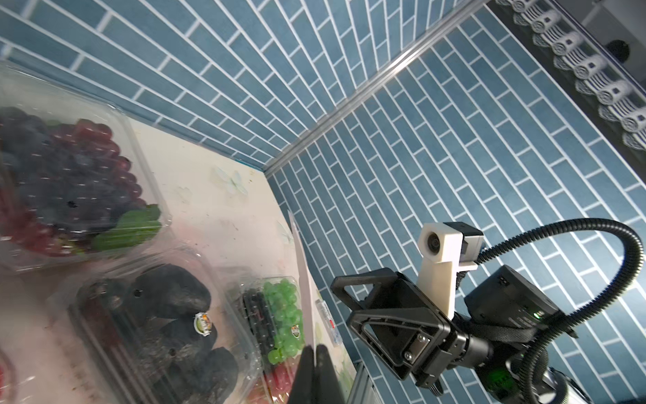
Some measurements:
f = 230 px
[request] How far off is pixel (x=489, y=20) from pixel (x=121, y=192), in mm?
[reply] 896 mm
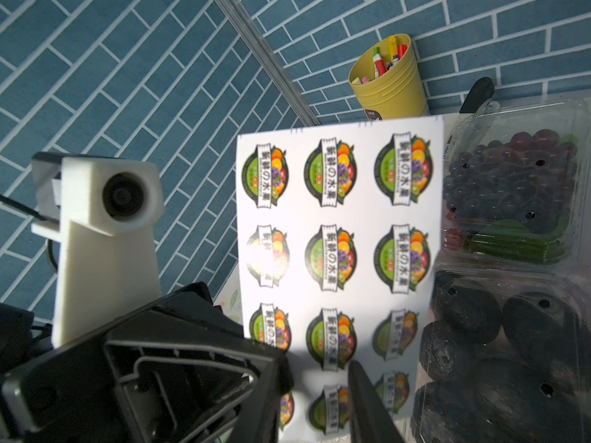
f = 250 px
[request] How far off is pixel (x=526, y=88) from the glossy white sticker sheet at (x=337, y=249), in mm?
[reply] 550 mm
